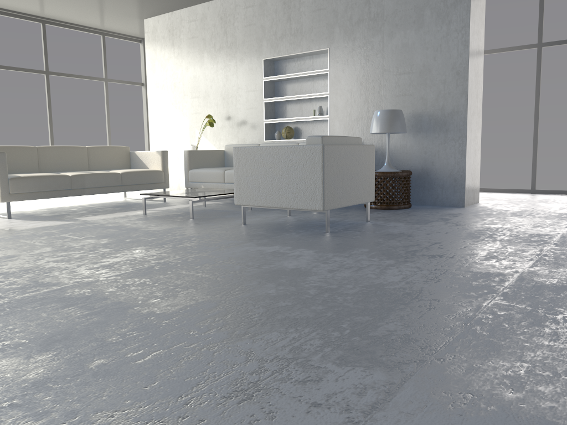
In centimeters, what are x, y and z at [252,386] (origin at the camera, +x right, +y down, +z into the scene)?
(-7, 41, 115)

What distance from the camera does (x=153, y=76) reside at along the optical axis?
714 cm

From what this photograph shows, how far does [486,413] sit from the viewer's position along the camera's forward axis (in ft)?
3.35

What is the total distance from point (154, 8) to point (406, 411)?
6715mm

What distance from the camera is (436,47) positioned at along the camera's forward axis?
468 cm

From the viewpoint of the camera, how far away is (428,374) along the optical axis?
3.93ft

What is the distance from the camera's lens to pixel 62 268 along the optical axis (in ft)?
7.85

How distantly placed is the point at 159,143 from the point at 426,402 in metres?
6.66

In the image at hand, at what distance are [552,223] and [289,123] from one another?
332cm

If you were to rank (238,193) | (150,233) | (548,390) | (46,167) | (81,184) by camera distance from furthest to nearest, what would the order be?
1. (46,167)
2. (81,184)
3. (238,193)
4. (150,233)
5. (548,390)

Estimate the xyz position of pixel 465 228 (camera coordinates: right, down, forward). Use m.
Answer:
(1.26, 0.11, 3.40)

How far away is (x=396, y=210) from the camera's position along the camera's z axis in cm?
455

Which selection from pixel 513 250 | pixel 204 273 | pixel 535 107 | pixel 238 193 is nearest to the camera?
pixel 204 273

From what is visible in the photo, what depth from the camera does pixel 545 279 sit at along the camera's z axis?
2057mm

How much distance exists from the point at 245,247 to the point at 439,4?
10.7ft

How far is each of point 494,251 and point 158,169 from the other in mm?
4087

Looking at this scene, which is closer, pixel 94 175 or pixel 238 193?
pixel 238 193

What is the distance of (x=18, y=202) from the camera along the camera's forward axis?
5.95 m

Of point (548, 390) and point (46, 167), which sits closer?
point (548, 390)

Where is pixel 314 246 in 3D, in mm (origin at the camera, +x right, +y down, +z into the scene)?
(182, 198, 2850)

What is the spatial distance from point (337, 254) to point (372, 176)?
1.32m

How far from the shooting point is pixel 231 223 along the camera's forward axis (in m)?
3.83

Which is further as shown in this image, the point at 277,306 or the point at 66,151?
the point at 66,151
